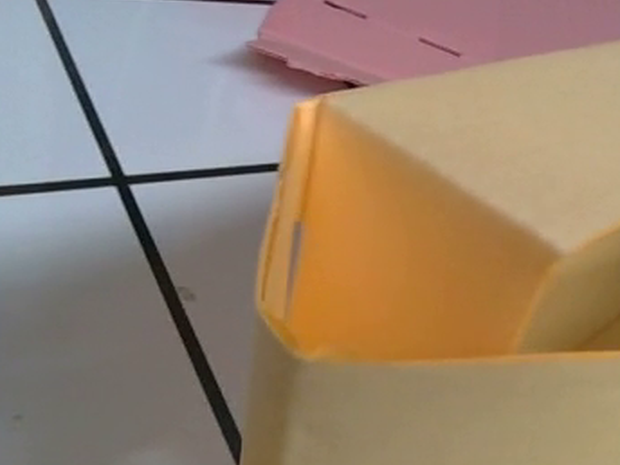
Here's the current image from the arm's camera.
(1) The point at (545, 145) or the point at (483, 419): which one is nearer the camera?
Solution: point at (483, 419)
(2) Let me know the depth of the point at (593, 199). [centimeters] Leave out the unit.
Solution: 7.9
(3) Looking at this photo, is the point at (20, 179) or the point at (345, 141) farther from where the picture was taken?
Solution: point at (20, 179)
